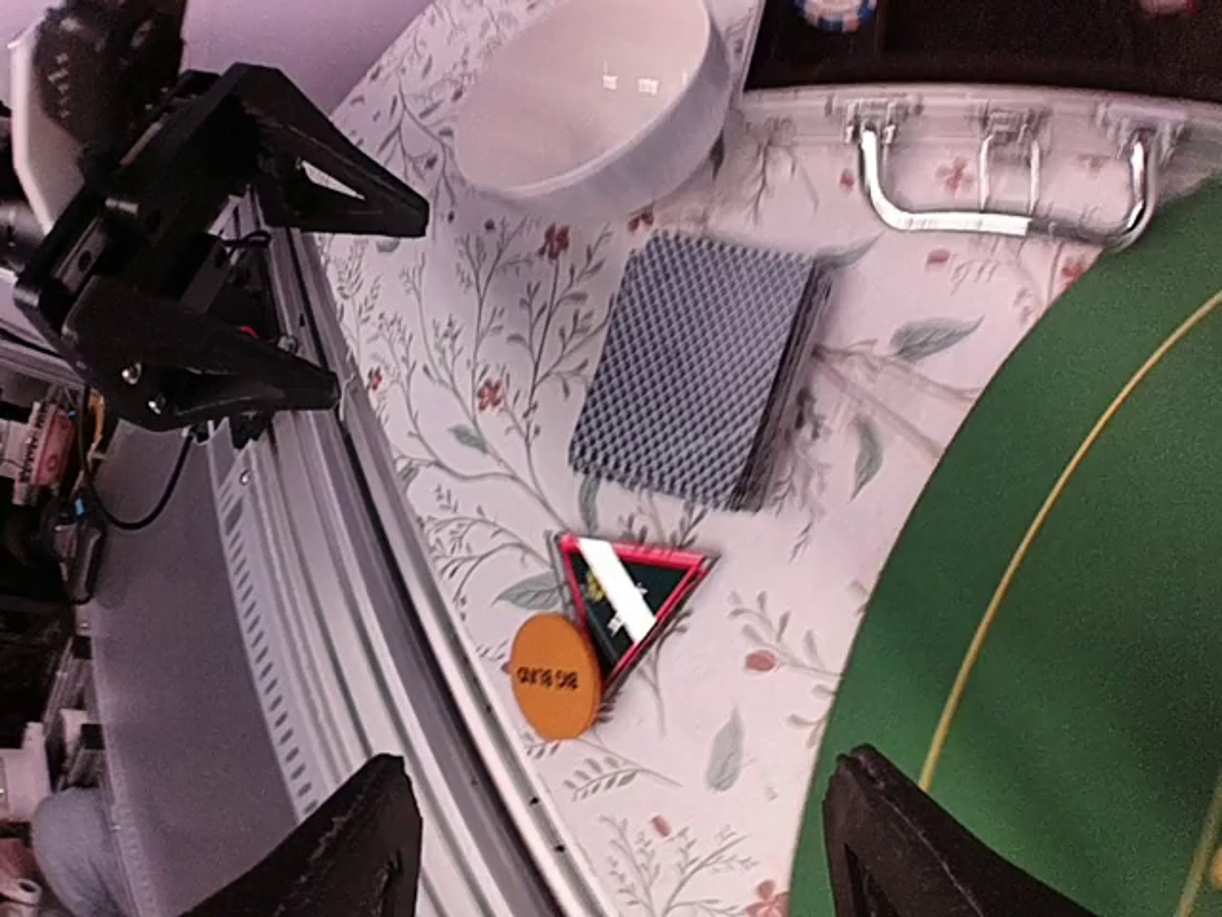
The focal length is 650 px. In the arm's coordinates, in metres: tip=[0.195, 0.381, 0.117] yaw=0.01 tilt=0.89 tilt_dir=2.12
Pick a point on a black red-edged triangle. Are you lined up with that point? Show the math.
Black red-edged triangle: pixel (627, 593)
Spot straight below the gripper: (820, 708)
Error right in the image ≈ -0.066 m
Error up in the image ≈ 0.042 m
Image right, in the arm's axes = (cos(yaw), sin(yaw)) = (cos(0.01), sin(0.01)) = (1.000, 0.010)
Image up, in the arm's axes = (-sin(yaw), cos(yaw)) = (-0.010, 1.000)
Move = error right * image right + error up * image up = -0.066 * (1.000, 0.010) + 0.042 * (-0.010, 1.000) = (-0.066, 0.041) m
New position = tip + move = (0.195, 0.381) + (-0.066, 0.041) = (0.129, 0.422) m
Length of the move = sqrt((-0.066)^2 + 0.041^2) = 0.078 m
Lined up (within 0.02 m)? 0.078 >= 0.02, so no
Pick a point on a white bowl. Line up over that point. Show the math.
White bowl: pixel (590, 98)
Spot straight below the gripper: (820, 708)
Error right in the image ≈ -0.064 m
Error up in the image ≈ 0.260 m
Image right, in the arm's axes = (cos(yaw), sin(yaw)) = (cos(0.01), sin(0.01)) = (1.000, 0.010)
Image up, in the arm's axes = (-sin(yaw), cos(yaw)) = (-0.010, 1.000)
Move = error right * image right + error up * image up = -0.064 * (1.000, 0.010) + 0.260 * (-0.010, 1.000) = (-0.067, 0.259) m
New position = tip + move = (0.195, 0.381) + (-0.067, 0.259) = (0.128, 0.640) m
Length of the move = sqrt((-0.067)^2 + 0.259^2) = 0.268 m
Lined up already (within 0.02 m)? 0.268 >= 0.02, so no
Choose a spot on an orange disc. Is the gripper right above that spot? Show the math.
Orange disc: pixel (552, 677)
Spot straight below the gripper: (820, 708)
Error right in the image ≈ -0.095 m
Error up in the image ≈ 0.012 m
Image right, in the arm's axes = (cos(yaw), sin(yaw)) = (cos(0.01), sin(0.01)) = (1.000, 0.010)
Image up, in the arm's axes = (-sin(yaw), cos(yaw)) = (-0.010, 1.000)
Move = error right * image right + error up * image up = -0.095 * (1.000, 0.010) + 0.012 * (-0.010, 1.000) = (-0.095, 0.011) m
New position = tip + move = (0.195, 0.381) + (-0.095, 0.011) = (0.100, 0.392) m
Length of the move = sqrt((-0.095)^2 + 0.011^2) = 0.096 m
Lined up (within 0.02 m)? 0.096 >= 0.02, so no
